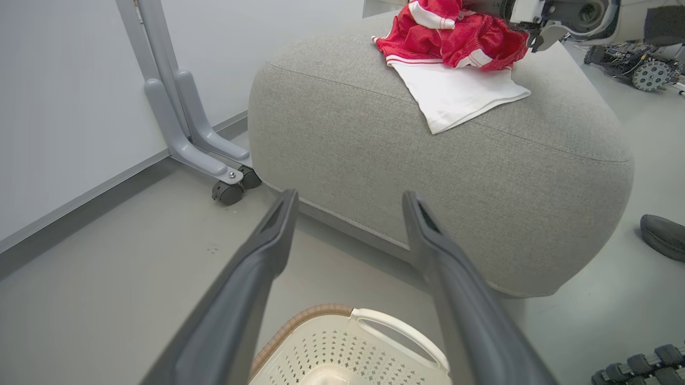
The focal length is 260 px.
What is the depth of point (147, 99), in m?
0.524
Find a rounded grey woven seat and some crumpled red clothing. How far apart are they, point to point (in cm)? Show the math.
Rounded grey woven seat: at (374, 138), depth ≈ 33.8 cm
Crumpled red clothing: at (455, 40), depth ≈ 32.2 cm
Offset in the image plane ≈ 15.7 cm
Depth offset = 33.8 − 32.2 = 1.6 cm
Straight-line distance = √(offset in the image plane² + depth offset²) = √(15.7² + 1.6²) = 15.8 cm
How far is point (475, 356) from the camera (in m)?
0.057
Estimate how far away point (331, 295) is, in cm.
46.2
